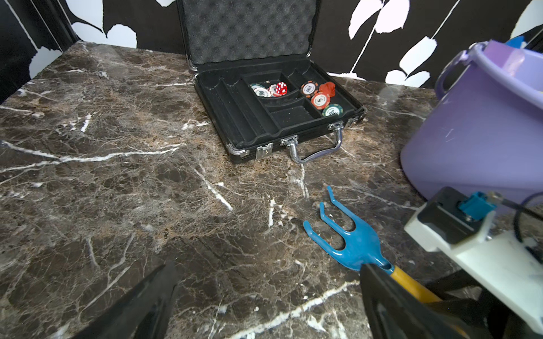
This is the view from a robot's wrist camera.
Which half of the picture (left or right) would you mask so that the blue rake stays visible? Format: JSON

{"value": "left"}

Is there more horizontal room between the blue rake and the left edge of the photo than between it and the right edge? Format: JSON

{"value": "yes"}

